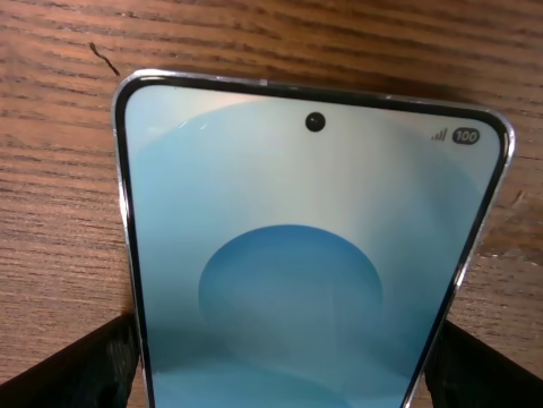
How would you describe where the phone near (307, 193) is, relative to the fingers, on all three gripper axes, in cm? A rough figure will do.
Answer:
0 right / 4 up / 1 back
